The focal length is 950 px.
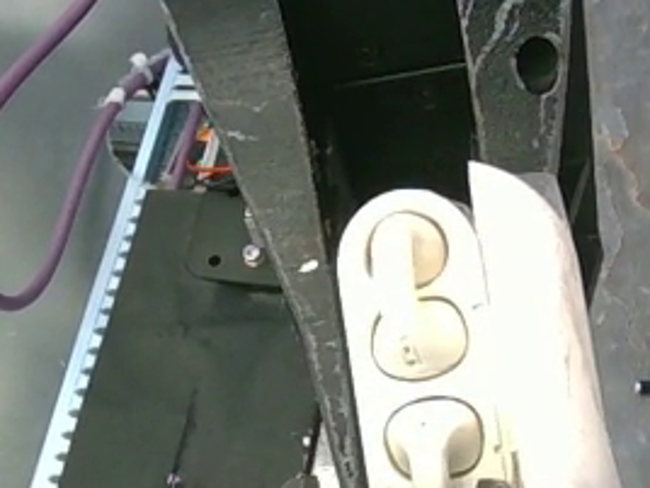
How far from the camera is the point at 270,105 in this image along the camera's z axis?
0.552 feet

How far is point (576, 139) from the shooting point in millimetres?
193

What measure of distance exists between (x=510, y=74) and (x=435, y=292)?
0.126 ft

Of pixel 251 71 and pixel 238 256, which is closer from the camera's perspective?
pixel 251 71

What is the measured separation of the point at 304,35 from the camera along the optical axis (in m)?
0.188

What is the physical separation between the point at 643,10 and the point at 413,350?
1.437ft

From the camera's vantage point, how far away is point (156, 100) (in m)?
0.555

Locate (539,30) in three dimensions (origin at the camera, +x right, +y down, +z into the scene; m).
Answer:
(0.036, -0.035, 0.159)

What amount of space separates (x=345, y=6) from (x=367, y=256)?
5.1 centimetres

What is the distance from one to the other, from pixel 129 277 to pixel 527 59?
0.360 meters

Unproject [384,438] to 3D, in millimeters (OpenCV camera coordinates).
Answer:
(10, 32, 154)

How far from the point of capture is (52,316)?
49.5cm

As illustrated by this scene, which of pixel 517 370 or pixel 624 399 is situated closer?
pixel 517 370

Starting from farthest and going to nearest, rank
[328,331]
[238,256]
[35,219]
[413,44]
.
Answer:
[35,219] → [238,256] → [413,44] → [328,331]

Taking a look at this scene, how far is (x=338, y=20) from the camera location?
0.609ft

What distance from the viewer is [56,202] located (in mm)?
530

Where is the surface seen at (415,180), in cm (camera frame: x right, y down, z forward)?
(1.9, -1.3, 20.3)

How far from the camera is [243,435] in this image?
44.3 cm

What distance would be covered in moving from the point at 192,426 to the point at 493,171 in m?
0.319

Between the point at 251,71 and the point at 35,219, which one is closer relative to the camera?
the point at 251,71

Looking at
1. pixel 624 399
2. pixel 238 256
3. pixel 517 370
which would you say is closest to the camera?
pixel 517 370

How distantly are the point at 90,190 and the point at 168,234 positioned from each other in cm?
5.8

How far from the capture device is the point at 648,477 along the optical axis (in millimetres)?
403
